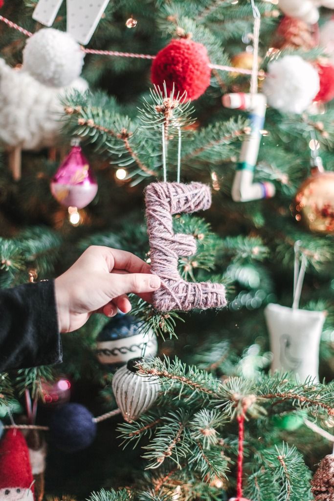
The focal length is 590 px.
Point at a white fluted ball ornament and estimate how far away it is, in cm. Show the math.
Position in the image: (134, 391)
Endpoints: (131, 358), (137, 419)
Size in pixels = √((137 − 131)² + (419 − 358)²) = 61 px
Actual size ≈ 6.1 cm
Distance = focal length × actual size / size in pixels = 590 × 6.1 / 61 = 59.0 cm
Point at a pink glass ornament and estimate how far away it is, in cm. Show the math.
Position in the image: (74, 180)
Endpoints: (73, 206), (76, 141)
Size in pixels = √((76 − 73)² + (206 − 141)²) = 65 px
Actual size ≈ 7.3 cm
Distance = focal length × actual size / size in pixels = 590 × 7.3 / 65 = 66.3 cm
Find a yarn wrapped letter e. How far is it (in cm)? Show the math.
Position in the image: (177, 247)
Endpoints: (167, 182), (186, 310)
Size in pixels = √((186 − 167)² + (310 − 182)²) = 129 px
Actual size ≈ 12.0 cm
Distance = focal length × actual size / size in pixels = 590 × 12.0 / 129 = 54.9 cm
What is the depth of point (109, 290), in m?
0.535
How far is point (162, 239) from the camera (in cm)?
54.4
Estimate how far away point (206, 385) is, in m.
0.558
